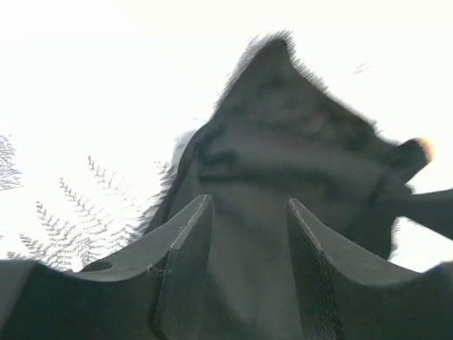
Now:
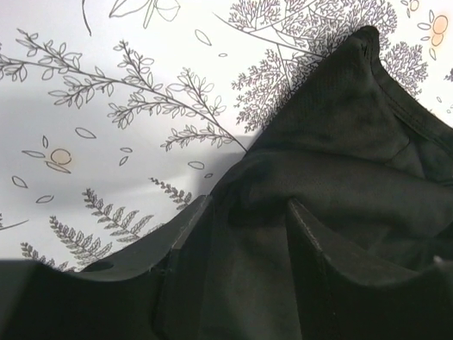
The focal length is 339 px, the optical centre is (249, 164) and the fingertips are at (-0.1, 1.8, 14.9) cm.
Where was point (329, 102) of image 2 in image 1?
[262, 88]
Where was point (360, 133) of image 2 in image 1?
[290, 112]
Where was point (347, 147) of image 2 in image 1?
[283, 122]
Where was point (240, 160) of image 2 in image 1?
[202, 129]
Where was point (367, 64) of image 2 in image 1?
[284, 63]
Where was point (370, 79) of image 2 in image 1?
[290, 74]
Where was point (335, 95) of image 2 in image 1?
[265, 84]
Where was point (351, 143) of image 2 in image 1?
[285, 119]
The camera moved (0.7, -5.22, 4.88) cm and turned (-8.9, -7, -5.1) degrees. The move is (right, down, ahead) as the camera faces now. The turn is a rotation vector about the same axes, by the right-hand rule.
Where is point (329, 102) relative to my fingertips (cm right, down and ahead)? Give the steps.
Match in image 1: (262, 88)
Lens distortion: small
Without the rotation = (262, 88) rotated by (8.9, 7, 5.1) degrees = (315, 32)
Disparity in y = 32 - 102 = -70 px
Pixels from centre = 32 - 164 = -132 px
Depth = (focal length * move down - pixels from centre * move ahead) / disparity = (339 * (-5.22) - (-132) * 4.88) / (-70) = (-1769.58 - (-644.16)) / (-70) = -1125.42 / (-70) = 16.1 cm
Right of the camera = (x - centre x) * depth / focal length = (329 - 249) * 16.1 / 339 = 3.8 cm
Down from the camera = (y - centre y) * depth / focal length = (102 - 164) * 16.1 / 339 = -2.9 cm
Offset = (right, down, depth) - fingertips = (3.8, -2.9, 16.1) - (-0.1, 1.8, 14.9) = (3.9, -4.7, 1.2) cm
Between the fingers? no
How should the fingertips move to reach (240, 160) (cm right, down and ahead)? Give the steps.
Match in image 1: (202, 129)
Lens distortion: small
Without the rotation = (202, 129) rotated by (8.9, 7, 5.1) degrees = (249, 73)
Disparity in y = 73 - 160 = -87 px
Pixels from centre = 73 - 164 = -91 px
Depth = (focal length * move down - pixels from centre * move ahead) / disparity = (339 * (-5.22) - (-91) * 4.88) / (-87) = (-1769.58 - (-444.08)) / (-87) = -1325.5 / (-87) = 15.2 cm
Right of the camera = (x - centre x) * depth / focal length = (240 - 249) * 15.2 / 339 = -0.4 cm
Down from the camera = (y - centre y) * depth / focal length = (160 - 164) * 15.2 / 339 = -0.2 cm
Offset = (right, down, depth) - fingertips = (-0.4, -0.2, 15.2) - (-0.1, 1.8, 14.9) = (-0.3, -2.0, 0.3) cm
Between the fingers? no
